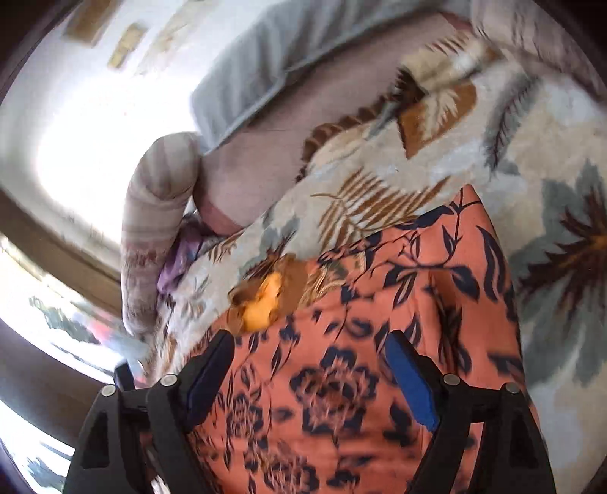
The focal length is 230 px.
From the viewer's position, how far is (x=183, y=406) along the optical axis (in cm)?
6.3

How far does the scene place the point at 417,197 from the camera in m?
0.203

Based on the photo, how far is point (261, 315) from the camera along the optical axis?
0.893 ft

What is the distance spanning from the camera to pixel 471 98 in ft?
0.604

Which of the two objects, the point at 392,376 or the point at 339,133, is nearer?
the point at 392,376

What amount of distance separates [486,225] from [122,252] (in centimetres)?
61.3

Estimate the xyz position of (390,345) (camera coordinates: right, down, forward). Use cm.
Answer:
(4.1, 3.8, 10.5)

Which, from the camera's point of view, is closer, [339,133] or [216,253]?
[339,133]

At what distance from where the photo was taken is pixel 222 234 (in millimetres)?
537

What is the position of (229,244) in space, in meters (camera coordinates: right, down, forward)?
(-0.179, -0.052, 0.510)

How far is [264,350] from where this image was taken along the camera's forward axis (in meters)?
0.234

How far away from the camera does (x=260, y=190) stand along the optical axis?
438 mm

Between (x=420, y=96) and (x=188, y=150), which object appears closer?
(x=420, y=96)

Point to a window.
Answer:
(57, 323)

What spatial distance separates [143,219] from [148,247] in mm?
92

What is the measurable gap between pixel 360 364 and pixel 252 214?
0.399m

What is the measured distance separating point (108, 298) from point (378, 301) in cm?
135.0

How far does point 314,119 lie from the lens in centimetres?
32.5
